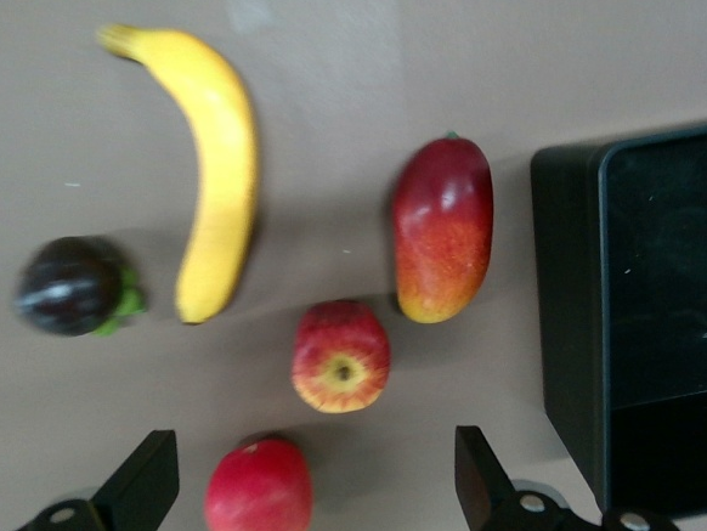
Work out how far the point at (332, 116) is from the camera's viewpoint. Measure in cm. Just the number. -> 30.6
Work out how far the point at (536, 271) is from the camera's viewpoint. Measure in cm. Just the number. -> 35.0
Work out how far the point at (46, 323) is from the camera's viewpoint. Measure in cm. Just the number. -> 28.2
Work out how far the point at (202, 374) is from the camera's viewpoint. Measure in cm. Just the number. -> 35.1
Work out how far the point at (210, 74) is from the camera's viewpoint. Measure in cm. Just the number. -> 26.9
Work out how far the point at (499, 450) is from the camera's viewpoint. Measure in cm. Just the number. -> 39.1
